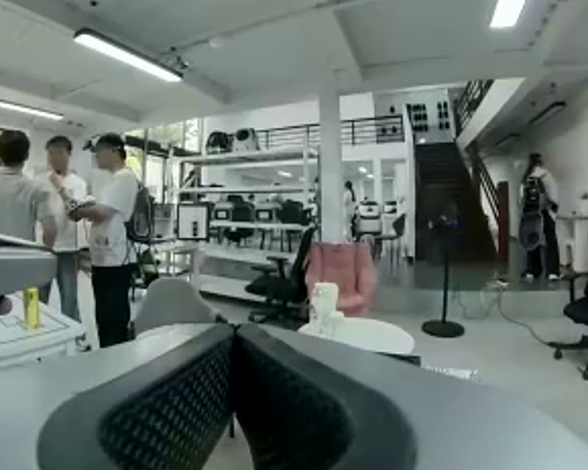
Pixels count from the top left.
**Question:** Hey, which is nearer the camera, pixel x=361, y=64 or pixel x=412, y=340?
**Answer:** The nearer one is pixel x=412, y=340.

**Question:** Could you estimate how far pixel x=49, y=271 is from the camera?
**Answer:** Roughly 0.18 m from the viewpoint.

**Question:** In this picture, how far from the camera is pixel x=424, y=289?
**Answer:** About 3.54 m from the camera.

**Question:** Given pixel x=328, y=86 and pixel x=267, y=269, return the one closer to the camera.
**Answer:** Pixel x=267, y=269 is nearer the lens.

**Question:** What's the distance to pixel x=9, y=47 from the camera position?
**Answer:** Pixel x=9, y=47 sits about 2.07 m away.

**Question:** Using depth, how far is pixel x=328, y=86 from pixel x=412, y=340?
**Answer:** roughly 3.19 m

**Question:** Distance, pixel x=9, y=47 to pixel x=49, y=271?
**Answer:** Approximately 3.98 m.

